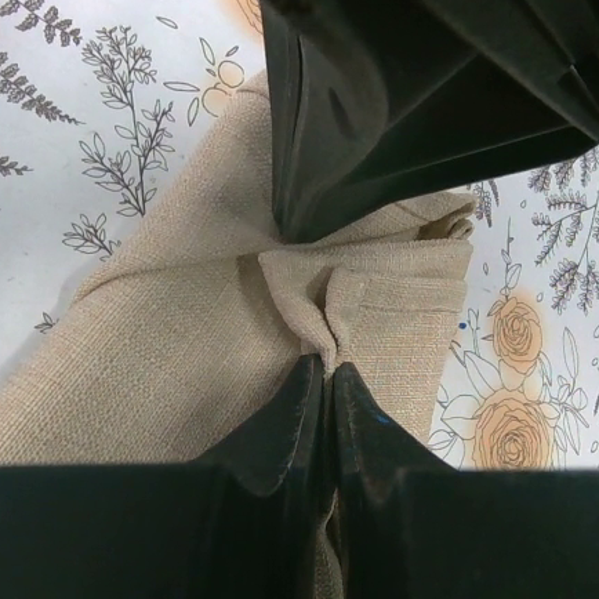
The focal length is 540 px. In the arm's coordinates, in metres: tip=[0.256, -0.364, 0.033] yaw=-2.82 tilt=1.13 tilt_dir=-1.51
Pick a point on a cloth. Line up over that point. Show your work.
Cloth: pixel (185, 331)
Spot straight below the gripper: (308, 373)
Offset right in the picture: about -0.040 m
Offset up in the picture: about 0.008 m
Picture right, in the arm's axes = (cos(yaw), sin(yaw)) = (cos(-2.82), sin(-2.82)) = (-0.949, -0.316)
Picture up, in the arm's axes = (-sin(yaw), cos(yaw)) = (0.316, -0.949)
Move = offset right * picture right + offset up * picture up = -0.040 * (-0.949, -0.316) + 0.008 * (0.316, -0.949) = (0.040, 0.005) m
Goal = tip + move = (0.256, -0.364) + (0.040, 0.005) = (0.296, -0.359) m
Length of the move = sqrt(0.040^2 + 0.005^2) = 0.040 m
Already lined up (within 0.02 m)? 0.040 >= 0.02, so no
